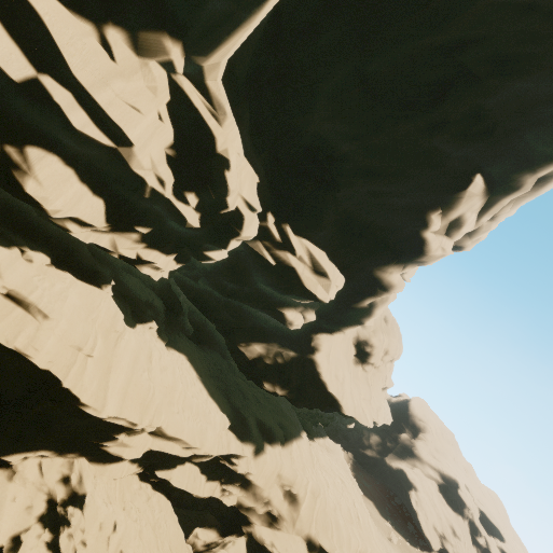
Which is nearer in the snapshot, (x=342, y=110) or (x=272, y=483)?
(x=342, y=110)

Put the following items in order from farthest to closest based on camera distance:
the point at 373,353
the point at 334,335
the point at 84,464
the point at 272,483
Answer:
the point at 373,353 → the point at 334,335 → the point at 272,483 → the point at 84,464

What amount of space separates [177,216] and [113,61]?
17.5ft

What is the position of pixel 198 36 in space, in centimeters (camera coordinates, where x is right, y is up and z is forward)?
(-200, 618, 838)

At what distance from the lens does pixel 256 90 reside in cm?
1472

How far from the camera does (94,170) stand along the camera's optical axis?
9935 mm

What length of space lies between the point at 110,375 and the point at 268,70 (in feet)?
46.1

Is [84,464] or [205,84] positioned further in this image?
[84,464]

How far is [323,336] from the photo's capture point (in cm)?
2700

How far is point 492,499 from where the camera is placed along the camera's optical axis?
80.1 m

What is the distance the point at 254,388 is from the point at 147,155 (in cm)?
2563

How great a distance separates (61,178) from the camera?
29.3ft

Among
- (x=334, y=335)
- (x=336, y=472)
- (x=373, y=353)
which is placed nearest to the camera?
(x=334, y=335)

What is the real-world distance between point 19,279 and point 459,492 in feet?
266

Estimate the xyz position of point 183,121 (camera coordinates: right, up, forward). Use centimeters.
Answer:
(-308, 517, 1106)

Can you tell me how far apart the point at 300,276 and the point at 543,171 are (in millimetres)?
16775

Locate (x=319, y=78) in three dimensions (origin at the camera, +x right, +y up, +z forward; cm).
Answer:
(210, 969, 1610)

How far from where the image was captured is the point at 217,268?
20898mm

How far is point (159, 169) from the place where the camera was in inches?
395

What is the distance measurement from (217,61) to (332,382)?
20.8 meters

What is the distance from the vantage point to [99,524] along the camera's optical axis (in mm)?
13203

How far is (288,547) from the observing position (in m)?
22.6

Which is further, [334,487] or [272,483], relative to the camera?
[334,487]
